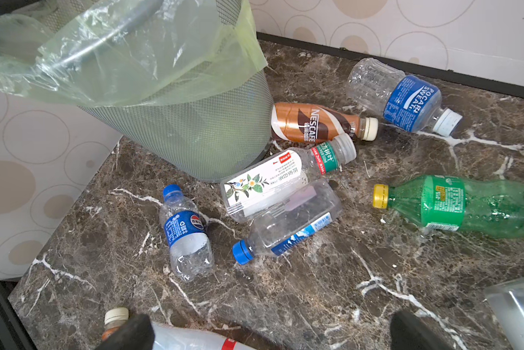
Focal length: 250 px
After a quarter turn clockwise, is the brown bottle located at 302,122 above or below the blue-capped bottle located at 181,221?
below
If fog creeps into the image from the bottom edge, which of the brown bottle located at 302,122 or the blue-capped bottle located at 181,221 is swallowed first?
the blue-capped bottle
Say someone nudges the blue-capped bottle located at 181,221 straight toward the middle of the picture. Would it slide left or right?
right
